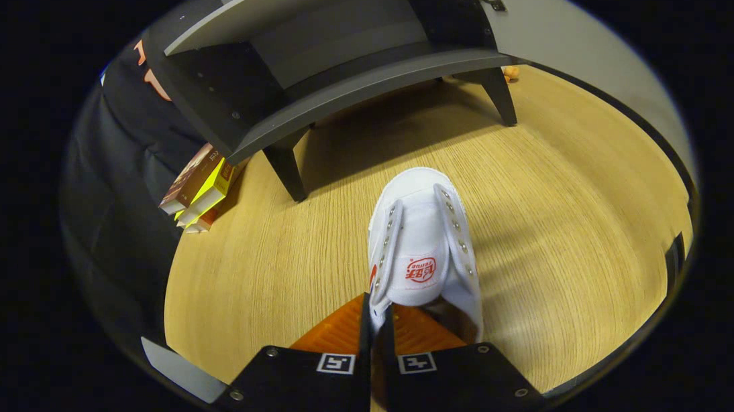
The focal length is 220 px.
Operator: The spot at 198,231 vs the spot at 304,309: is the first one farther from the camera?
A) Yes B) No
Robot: A
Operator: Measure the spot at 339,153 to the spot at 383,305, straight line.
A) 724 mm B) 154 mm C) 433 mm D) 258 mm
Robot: D
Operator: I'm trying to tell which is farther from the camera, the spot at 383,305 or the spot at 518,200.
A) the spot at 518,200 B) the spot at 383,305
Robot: A
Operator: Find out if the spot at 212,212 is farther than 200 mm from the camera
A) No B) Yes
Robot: B
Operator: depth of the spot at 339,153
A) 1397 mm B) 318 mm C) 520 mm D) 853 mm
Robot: B
